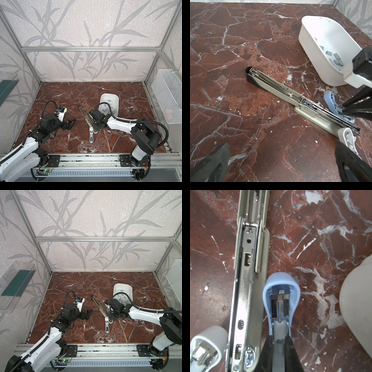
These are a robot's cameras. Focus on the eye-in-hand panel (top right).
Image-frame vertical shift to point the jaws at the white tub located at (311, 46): up
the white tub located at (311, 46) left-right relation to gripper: right
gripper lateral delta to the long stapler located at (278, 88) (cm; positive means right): -0.5
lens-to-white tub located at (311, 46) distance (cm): 32.0
